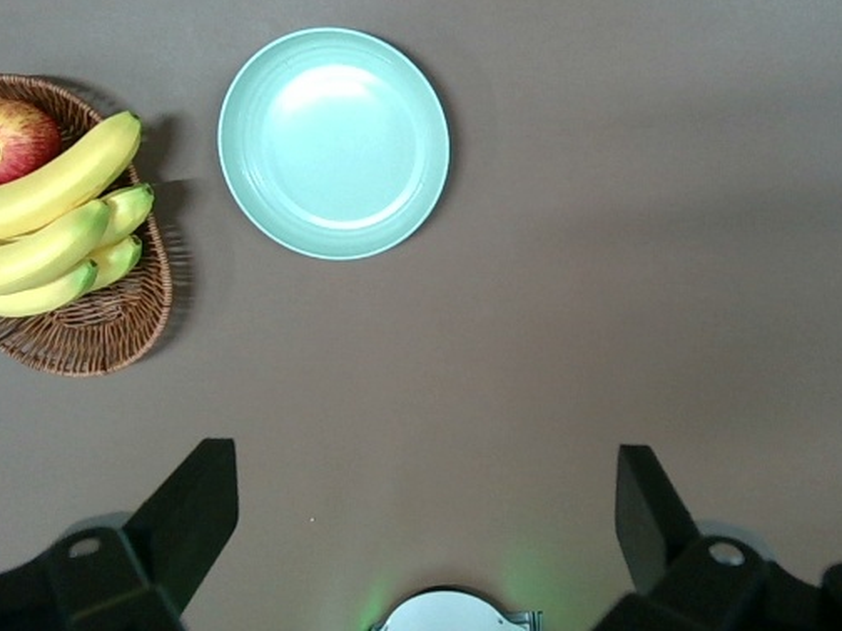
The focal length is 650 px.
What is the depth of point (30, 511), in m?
0.691
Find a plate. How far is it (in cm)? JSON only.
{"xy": [331, 126], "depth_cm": 56.8}
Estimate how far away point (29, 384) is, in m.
0.649
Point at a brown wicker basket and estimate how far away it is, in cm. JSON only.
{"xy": [104, 331], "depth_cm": 62.0}
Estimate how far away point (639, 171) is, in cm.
57.8
